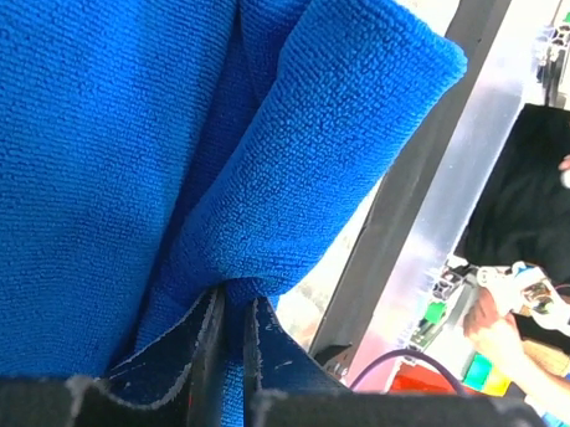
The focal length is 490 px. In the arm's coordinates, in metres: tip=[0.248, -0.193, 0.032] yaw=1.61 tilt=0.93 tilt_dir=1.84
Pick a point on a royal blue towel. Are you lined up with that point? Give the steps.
Royal blue towel: pixel (22, 125)
Spot straight below the gripper: (184, 264)
Gap right in the image ≈ -0.038 m
Gap up in the image ≈ 0.067 m
Image right, in the arm's axes = (cos(yaw), sin(yaw)) = (cos(1.61), sin(1.61)) = (-0.039, 0.999)
Image up, in the arm's axes = (-sin(yaw), cos(yaw)) = (-0.999, -0.039)
Move = gap right * image right + gap up * image up = -0.038 * (-0.039, 0.999) + 0.067 * (-0.999, -0.039) = (-0.065, -0.041) m
Target = tip + move = (0.248, -0.193) + (-0.065, -0.041) = (0.183, -0.234) m
Length of the move = sqrt((-0.065)^2 + (-0.041)^2) = 0.077 m
Lined up (within 0.02 m)? 0.077 >= 0.02, so no
